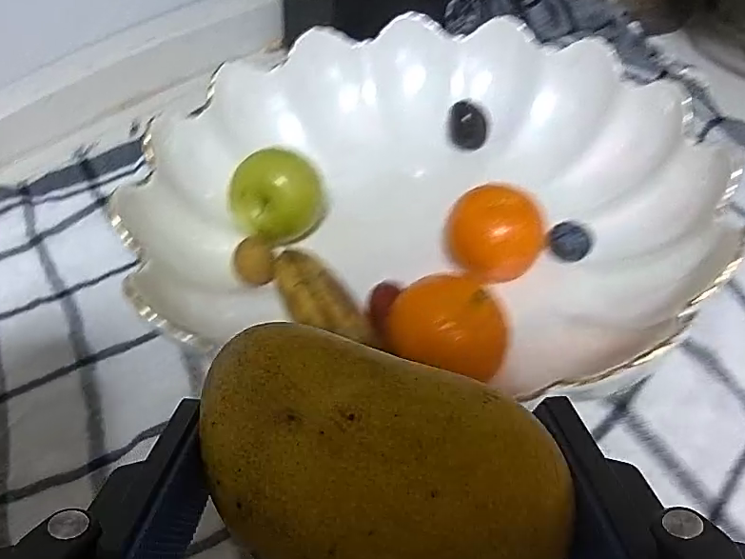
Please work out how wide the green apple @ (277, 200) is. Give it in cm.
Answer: 4.9
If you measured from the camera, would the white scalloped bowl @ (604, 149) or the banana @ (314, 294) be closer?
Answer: banana
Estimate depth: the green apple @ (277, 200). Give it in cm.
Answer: 28.2
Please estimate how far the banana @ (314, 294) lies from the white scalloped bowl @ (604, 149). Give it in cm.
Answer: 18.8
